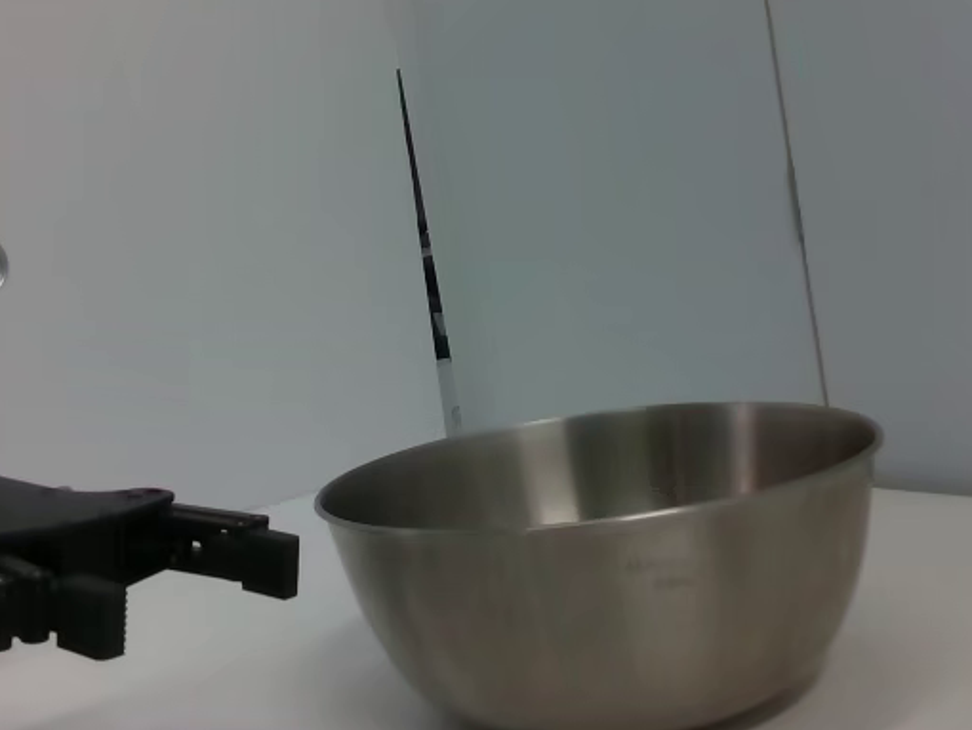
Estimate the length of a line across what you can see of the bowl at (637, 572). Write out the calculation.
True span ≈ 18.0 cm
Edges: (363, 610), (864, 543)
Span in the image = √((864 − 363)² + (610 − 543)²) = 505 px
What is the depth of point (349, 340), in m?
1.001
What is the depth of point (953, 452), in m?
0.687
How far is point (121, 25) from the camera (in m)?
0.886
